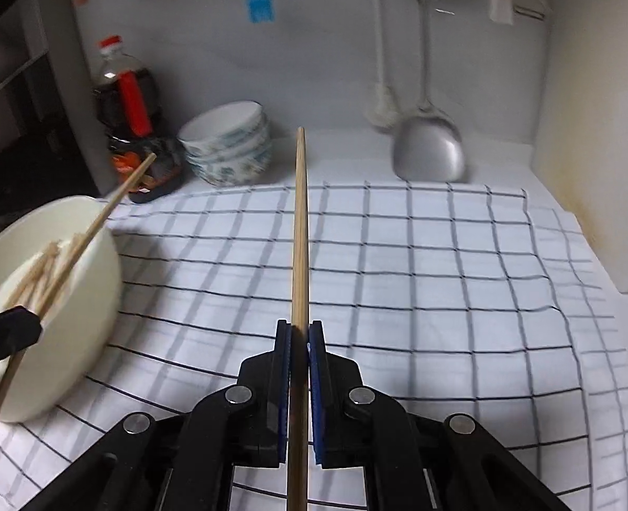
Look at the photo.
- Give an estimate of the distance between the bowl located at (96, 310) and the spot at pixel (483, 338).
[A] 6.1 inches
[B] 12.4 inches
- [B]
- Which one's further back, the spot at pixel (174, 389) or the spot at pixel (131, 202)?
[A] the spot at pixel (131, 202)
[B] the spot at pixel (174, 389)
- [A]
- In this picture, how far from the camera is the bowl located at (96, 310)?
[A] 18.8 inches
[B] 40.0 inches
[C] 8.9 inches
[D] 85.0 inches
- [C]
- What distance is the spot at pixel (503, 72) from the camera at?
[A] 13.5 inches
[B] 3.4 inches
[C] 6.7 inches
- [A]
- What's the z-distance of the spot at pixel (502, 261) from the camera?
[A] 10.9 inches
[B] 7.0 inches
- [A]
- For this image, determine the depth of the spot at pixel (351, 124).
[A] 11.0 inches
[B] 17.4 inches
- [B]
